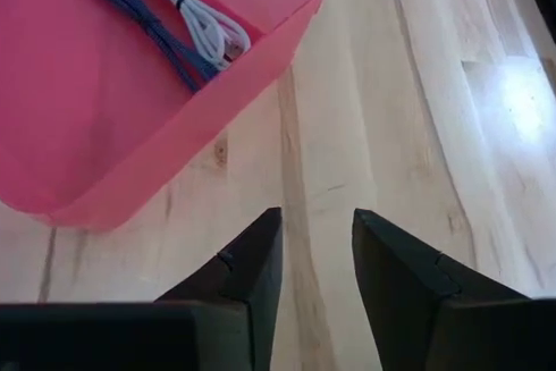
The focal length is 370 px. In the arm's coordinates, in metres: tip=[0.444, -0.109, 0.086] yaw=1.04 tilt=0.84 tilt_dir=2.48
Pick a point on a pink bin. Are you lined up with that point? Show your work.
Pink bin: pixel (68, 117)
Going straight down, the gripper lands at: (284, 282)
Offset right in the picture ≈ -0.124 m
Offset up in the picture ≈ 0.085 m
Picture right, in the arm's axes = (cos(yaw), sin(yaw)) = (cos(1.04), sin(1.04)) = (0.506, 0.862)
Picture up, in the arm's axes = (-sin(yaw), cos(yaw)) = (-0.862, 0.506)
Move = offset right × picture right + offset up × picture up = -0.124 × (0.506, 0.862) + 0.085 × (-0.862, 0.506) = (-0.136, -0.064) m
Goal = tip + move = (0.444, -0.109) + (-0.136, -0.064) = (0.308, -0.173) m
Length of the move = √((-0.136)² + (-0.064)²) = 0.150 m
Lined up (within 0.02 m)? 0.150 ≥ 0.02, so no
